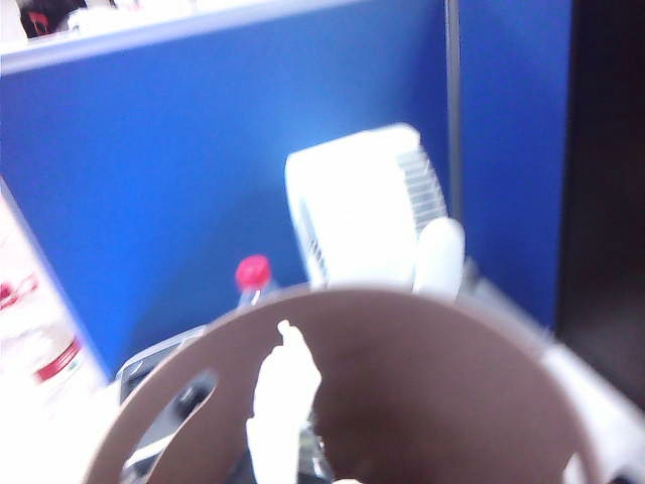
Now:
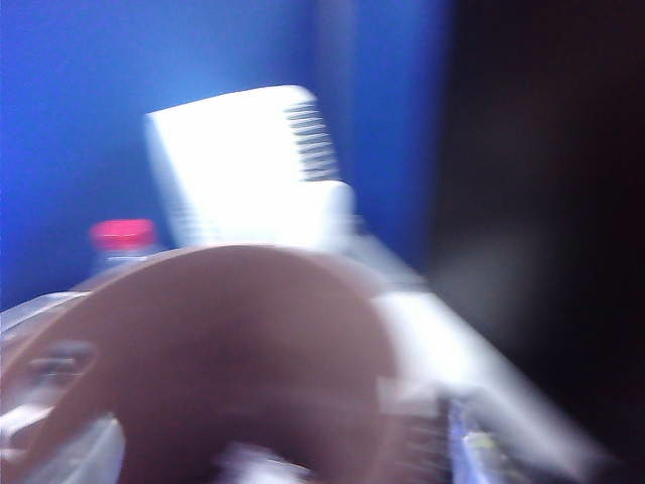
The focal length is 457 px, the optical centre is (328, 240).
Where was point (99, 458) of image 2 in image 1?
on the gripper
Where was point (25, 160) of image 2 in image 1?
[183, 202]
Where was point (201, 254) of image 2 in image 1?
[334, 291]
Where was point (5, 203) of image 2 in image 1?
[165, 241]
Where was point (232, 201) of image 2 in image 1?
[365, 238]
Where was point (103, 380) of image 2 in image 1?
[233, 419]
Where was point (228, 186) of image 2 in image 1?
[362, 223]
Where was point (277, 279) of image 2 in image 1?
[416, 323]
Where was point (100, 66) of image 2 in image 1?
[248, 114]
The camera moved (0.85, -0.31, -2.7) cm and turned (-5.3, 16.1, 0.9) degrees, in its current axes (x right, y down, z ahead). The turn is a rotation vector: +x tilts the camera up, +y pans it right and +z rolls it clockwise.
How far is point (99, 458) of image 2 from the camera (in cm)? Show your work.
Same point in image 1: it moves with the camera, so can't triangulate
Depth ~ 8.5 cm
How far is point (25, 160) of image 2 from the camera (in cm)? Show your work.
Same point in image 1: (183, 202)
Lens distortion: small
With the camera's turn undone = (183, 202) rotated by (5.3, -16.1, -0.9) degrees = (19, 154)
Parallax in x = 19 - 25 = -6 px, too small to triangulate
Depth ~ 55.5 cm
